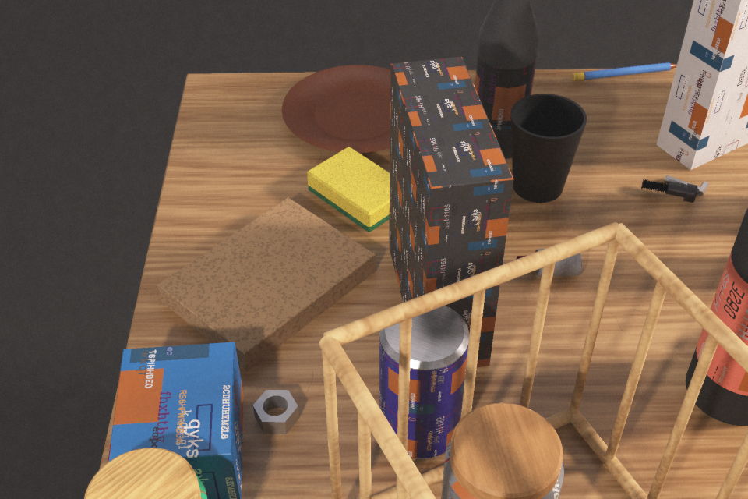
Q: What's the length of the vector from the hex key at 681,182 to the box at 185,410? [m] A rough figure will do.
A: 0.57 m.
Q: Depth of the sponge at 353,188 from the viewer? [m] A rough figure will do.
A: 0.95 m.
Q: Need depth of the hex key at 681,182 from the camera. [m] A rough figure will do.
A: 0.98 m.
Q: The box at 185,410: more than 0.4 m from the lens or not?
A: Yes.
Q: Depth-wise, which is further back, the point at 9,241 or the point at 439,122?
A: The point at 9,241.
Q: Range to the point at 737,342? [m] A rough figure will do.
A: 0.55 m.
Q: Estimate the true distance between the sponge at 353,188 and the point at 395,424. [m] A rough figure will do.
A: 0.30 m.
